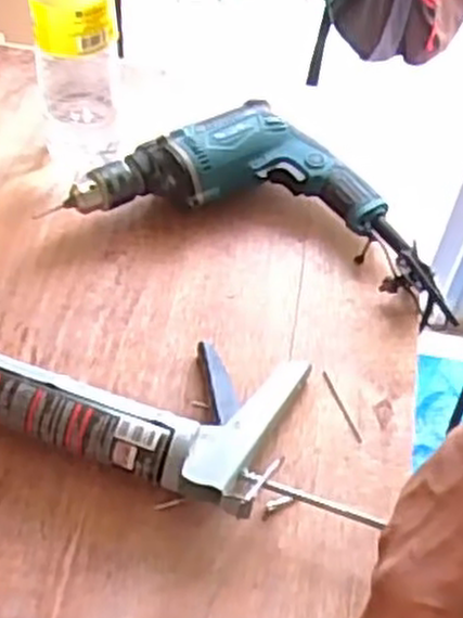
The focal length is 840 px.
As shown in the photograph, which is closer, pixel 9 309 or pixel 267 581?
pixel 267 581

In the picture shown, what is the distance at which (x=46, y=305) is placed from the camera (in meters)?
0.742

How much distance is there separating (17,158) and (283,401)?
0.387m

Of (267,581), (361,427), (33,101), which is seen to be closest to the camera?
(267,581)

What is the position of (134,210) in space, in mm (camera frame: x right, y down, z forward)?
(-93, -94, 803)

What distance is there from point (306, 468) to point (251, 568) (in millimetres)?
91

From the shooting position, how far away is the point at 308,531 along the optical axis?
2.107 feet

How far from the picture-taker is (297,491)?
2.084ft

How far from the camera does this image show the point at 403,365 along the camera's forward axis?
0.733 metres

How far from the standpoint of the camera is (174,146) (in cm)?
77.7

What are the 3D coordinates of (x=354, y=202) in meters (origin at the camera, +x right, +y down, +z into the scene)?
(0.115, -0.101, 0.798)

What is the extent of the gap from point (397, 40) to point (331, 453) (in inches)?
43.81

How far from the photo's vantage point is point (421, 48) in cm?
152.4

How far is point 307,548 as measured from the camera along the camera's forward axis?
632 millimetres

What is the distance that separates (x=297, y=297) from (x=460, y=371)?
2.914 ft

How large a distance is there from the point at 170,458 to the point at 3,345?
0.646 ft

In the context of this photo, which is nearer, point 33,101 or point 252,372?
point 252,372

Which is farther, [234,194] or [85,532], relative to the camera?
[234,194]

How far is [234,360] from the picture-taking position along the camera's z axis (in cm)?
71.3

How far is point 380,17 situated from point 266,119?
0.837m

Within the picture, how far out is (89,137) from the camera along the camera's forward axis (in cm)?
81.8

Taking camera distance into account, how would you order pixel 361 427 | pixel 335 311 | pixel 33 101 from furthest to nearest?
pixel 33 101 > pixel 335 311 > pixel 361 427

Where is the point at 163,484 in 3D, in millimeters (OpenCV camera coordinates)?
(-50, 128, 625)
